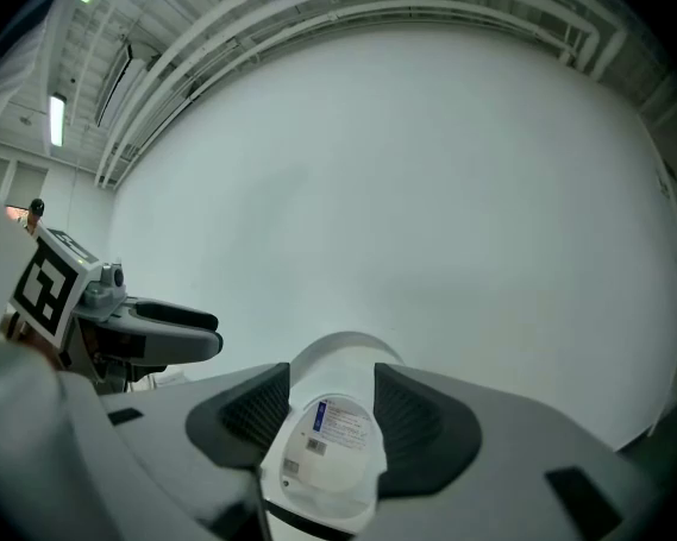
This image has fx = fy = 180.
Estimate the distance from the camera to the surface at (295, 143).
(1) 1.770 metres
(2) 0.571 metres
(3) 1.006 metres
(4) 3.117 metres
(2) 0.571 metres
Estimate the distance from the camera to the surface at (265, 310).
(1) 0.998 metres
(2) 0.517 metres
(2) 0.517 metres
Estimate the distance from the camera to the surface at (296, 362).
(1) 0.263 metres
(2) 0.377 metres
(2) 0.377 metres
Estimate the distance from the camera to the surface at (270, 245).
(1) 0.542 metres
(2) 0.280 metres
(1) 0.542 metres
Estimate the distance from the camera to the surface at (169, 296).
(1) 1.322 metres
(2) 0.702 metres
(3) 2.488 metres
(2) 0.702 metres
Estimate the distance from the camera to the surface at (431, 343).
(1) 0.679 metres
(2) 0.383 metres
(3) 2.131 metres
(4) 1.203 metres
(2) 0.383 metres
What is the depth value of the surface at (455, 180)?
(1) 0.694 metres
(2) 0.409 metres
(2) 0.409 metres
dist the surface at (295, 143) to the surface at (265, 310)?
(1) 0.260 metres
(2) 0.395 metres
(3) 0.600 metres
(3) 0.600 metres
